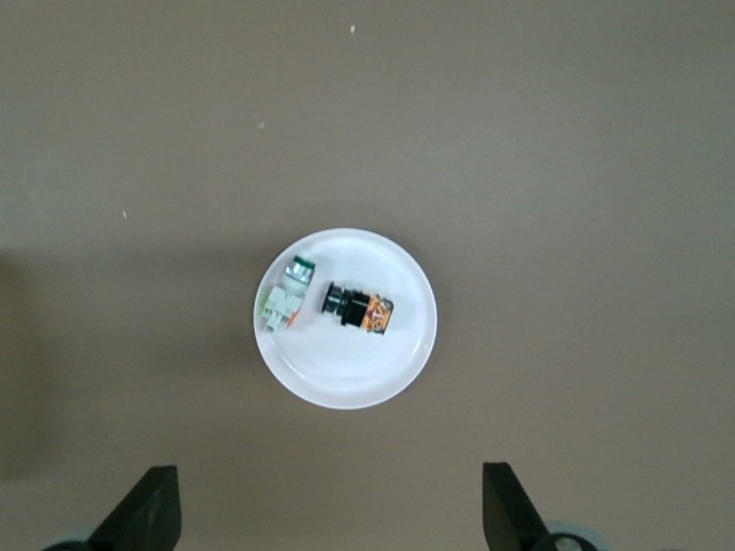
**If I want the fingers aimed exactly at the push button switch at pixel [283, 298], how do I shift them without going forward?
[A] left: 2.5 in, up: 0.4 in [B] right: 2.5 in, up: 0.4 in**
[A]

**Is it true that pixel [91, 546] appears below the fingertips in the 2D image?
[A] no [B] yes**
[B]

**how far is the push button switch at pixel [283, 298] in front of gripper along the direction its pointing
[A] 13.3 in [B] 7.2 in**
[A]

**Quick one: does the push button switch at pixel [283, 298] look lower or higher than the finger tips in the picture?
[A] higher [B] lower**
[A]

